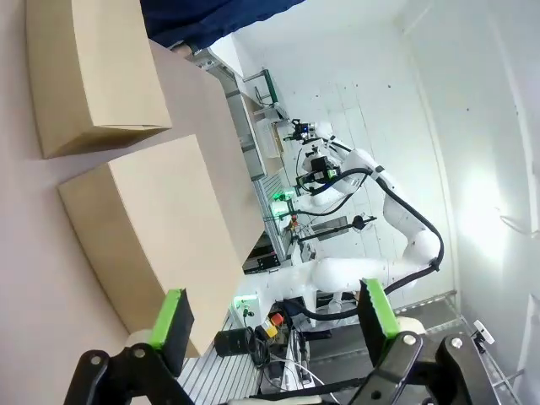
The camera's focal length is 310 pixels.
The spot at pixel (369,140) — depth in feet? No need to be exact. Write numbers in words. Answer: Eleven feet.
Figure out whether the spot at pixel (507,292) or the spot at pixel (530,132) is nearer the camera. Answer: The spot at pixel (530,132).
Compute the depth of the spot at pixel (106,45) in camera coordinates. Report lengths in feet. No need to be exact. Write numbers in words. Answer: One foot.
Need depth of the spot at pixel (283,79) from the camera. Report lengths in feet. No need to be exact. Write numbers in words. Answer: Eleven feet.
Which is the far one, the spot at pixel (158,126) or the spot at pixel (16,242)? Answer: The spot at pixel (158,126).
